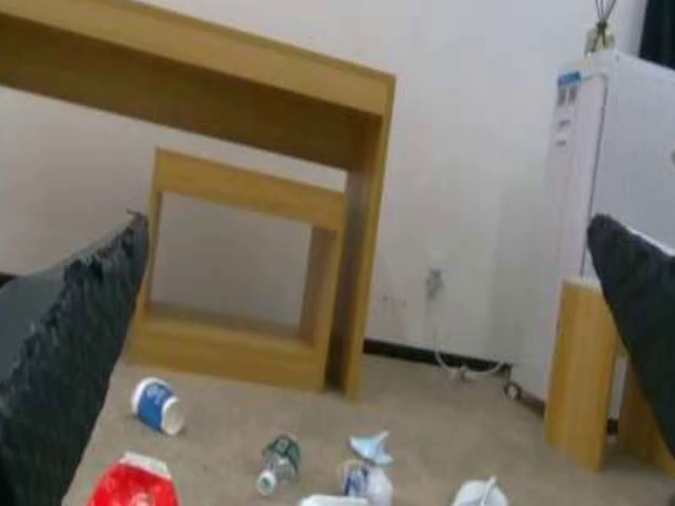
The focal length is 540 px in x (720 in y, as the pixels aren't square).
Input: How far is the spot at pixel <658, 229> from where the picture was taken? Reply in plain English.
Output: 197 cm.
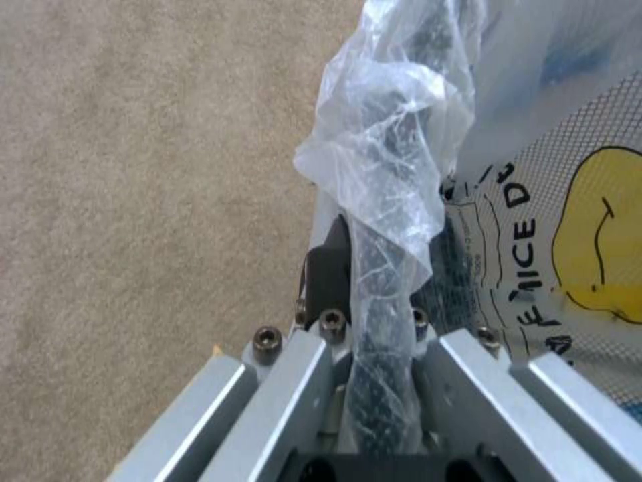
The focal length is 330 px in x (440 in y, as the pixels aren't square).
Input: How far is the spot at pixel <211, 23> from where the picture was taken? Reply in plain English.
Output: 53 cm.
